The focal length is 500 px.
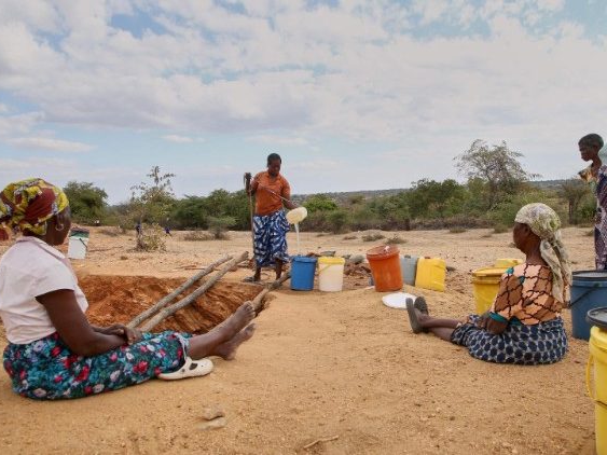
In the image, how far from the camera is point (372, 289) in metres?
6.13

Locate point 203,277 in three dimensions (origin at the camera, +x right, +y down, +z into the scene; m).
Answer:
(-1.43, 0.72, 7.37)

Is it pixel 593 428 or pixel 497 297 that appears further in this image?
pixel 497 297

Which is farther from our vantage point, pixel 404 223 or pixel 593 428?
pixel 404 223

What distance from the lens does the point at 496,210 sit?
59.2ft

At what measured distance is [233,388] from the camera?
3.03 m

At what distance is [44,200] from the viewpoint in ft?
8.65

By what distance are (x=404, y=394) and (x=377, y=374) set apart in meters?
0.38

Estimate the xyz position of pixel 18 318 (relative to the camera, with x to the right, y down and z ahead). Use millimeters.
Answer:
(-1422, 457, 2634)

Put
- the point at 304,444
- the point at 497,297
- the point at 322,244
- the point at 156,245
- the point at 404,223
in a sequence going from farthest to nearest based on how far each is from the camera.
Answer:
the point at 404,223 → the point at 322,244 → the point at 156,245 → the point at 497,297 → the point at 304,444

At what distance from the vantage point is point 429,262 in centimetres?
640

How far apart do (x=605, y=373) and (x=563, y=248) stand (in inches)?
50.2

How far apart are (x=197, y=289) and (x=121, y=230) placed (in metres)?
12.6

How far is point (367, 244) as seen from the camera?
14.7m

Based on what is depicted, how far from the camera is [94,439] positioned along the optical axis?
2391 millimetres

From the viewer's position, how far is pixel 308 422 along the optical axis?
267cm

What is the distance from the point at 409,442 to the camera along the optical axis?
7.95 ft

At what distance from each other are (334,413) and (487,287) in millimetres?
2152

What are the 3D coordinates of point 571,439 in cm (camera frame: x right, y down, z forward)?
(130, 103, 237)

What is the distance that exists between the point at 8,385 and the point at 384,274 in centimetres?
391

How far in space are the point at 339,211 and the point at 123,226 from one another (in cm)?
769

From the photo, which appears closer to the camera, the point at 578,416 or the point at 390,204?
the point at 578,416

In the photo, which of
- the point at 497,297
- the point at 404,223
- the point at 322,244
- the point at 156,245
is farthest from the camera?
the point at 404,223
